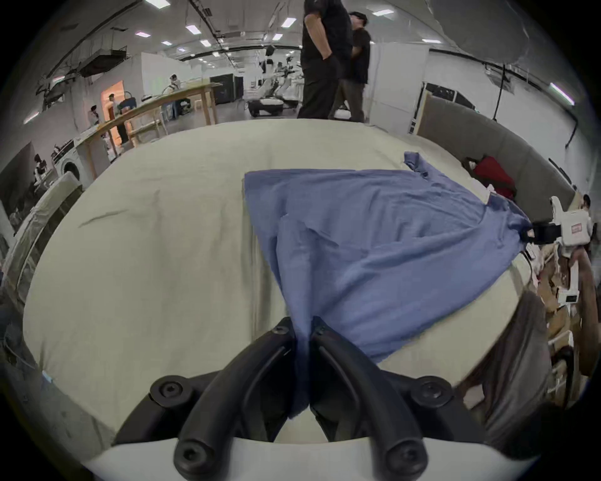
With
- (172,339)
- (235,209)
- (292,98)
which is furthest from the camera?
(292,98)

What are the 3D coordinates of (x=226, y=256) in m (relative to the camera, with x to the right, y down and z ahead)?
(-0.098, 0.021, 0.221)

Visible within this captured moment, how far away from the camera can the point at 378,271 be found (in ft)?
0.608

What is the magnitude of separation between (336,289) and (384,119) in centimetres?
346.1

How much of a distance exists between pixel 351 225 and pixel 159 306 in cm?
27.6

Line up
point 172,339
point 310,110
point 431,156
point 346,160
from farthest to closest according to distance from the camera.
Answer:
point 310,110, point 431,156, point 346,160, point 172,339

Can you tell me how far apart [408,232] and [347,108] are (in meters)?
2.734

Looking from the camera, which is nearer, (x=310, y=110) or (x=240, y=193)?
(x=240, y=193)

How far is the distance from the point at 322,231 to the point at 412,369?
7.57 inches

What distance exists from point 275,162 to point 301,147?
0.137m

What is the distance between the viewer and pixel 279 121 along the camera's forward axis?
30.81 inches

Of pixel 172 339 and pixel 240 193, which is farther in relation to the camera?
pixel 240 193

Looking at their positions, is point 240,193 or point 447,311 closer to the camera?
point 447,311

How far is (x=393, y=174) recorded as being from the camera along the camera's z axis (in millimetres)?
378

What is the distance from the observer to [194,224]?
257mm

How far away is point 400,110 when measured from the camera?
2040mm

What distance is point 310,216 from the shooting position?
0.246m

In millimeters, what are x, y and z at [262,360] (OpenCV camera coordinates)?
(-17, 53, 66)

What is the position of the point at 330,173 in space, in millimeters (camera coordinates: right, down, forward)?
(60, -136, 340)

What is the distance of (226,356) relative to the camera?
142 millimetres

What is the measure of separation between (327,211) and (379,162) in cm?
34.2

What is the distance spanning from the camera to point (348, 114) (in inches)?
79.37

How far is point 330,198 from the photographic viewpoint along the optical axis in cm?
28.2
